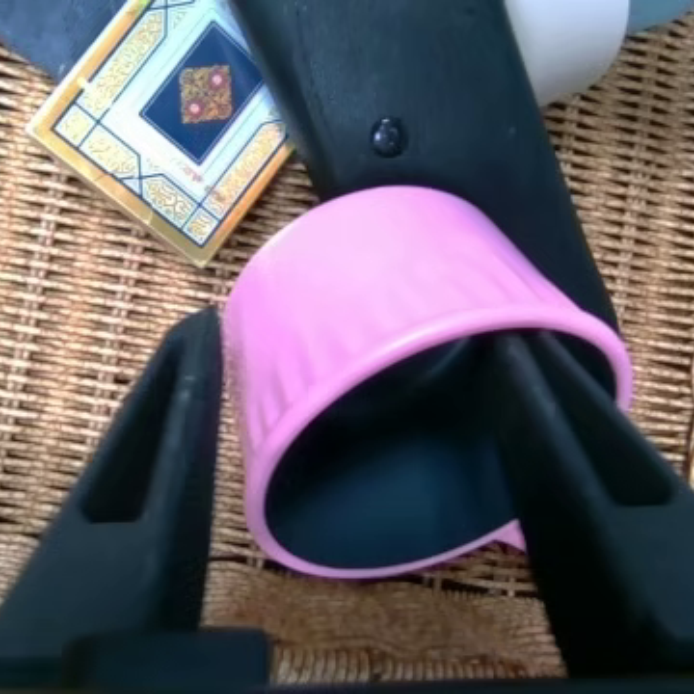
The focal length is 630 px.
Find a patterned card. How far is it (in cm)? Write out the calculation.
Location: (160, 122)
Endpoints: (95, 44), (271, 179)
Apparent size = sqrt((271 - 95)^2 + (179 - 44)^2) = 222 px
Physical size ≈ 6.1 cm
Distance from the camera = focal length * physical size / apparent size = 630 * 6.1 / 222 = 17.3 cm
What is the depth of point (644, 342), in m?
0.232
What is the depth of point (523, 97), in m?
0.162
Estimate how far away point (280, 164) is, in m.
0.192
